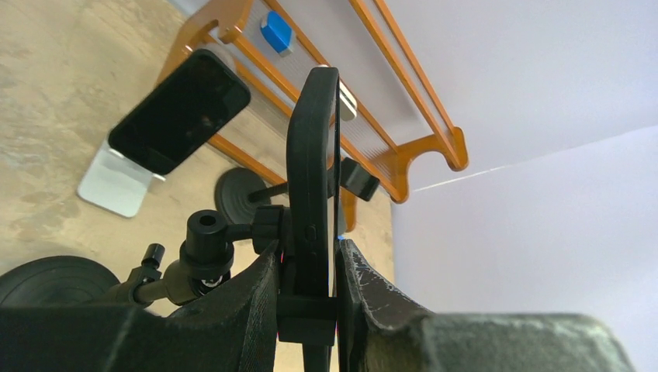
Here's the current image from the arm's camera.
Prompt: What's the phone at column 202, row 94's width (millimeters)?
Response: 74 mm

